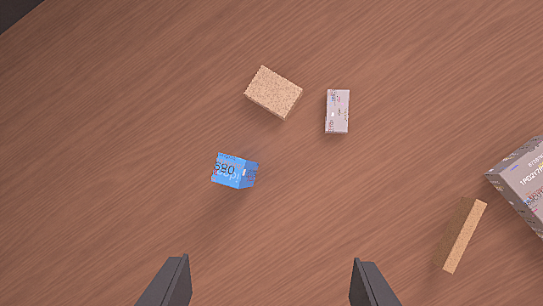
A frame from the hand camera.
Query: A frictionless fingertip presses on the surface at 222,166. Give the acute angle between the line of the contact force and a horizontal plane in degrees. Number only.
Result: 90
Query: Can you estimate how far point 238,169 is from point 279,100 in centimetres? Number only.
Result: 12.0
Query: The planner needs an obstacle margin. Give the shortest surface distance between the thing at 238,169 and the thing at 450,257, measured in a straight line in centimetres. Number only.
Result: 24.8
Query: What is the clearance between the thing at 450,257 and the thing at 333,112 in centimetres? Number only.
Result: 16.5
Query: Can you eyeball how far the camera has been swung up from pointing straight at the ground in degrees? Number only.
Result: 9
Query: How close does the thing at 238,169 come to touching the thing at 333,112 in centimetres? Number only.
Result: 10.0
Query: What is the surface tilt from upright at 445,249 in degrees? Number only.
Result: 0
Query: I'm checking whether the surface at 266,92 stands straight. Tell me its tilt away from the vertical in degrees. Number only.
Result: 90
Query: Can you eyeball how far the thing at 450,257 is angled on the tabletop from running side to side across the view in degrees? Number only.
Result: 63
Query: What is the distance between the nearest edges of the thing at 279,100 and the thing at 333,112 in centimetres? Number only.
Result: 3.2
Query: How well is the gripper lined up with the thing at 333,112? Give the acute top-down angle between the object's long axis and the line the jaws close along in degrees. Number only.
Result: 87
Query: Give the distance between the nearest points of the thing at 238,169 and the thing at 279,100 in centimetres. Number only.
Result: 6.9
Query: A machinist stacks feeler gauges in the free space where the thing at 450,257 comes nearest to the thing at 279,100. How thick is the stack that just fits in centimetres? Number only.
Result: 24.5
